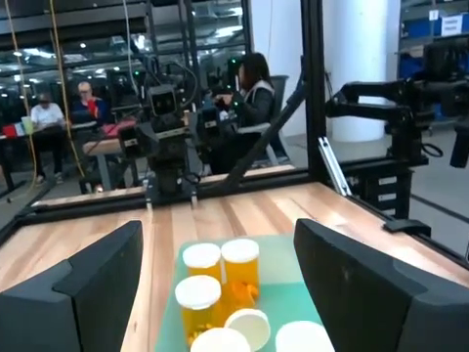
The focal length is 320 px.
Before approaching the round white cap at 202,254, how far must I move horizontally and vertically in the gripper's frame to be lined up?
right by 0.001 m; down by 0.161 m

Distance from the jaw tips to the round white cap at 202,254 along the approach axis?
about 0.233 m

